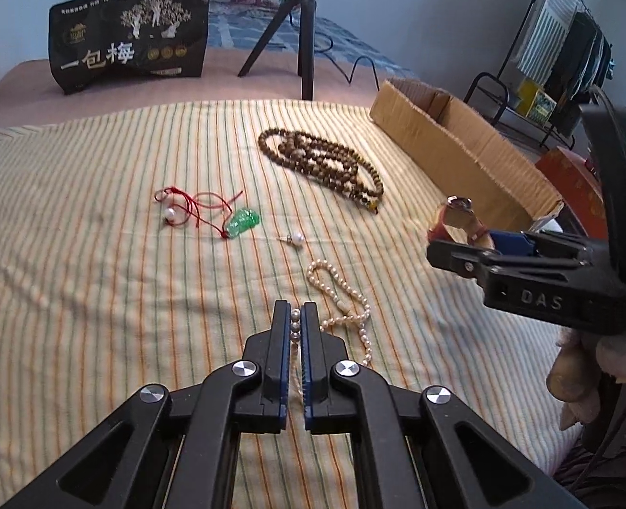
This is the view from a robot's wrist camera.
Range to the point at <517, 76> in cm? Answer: Around 148.6 centimeters
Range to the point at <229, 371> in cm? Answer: Around 7.2 centimeters
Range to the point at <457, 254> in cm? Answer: Around 16.7 centimeters
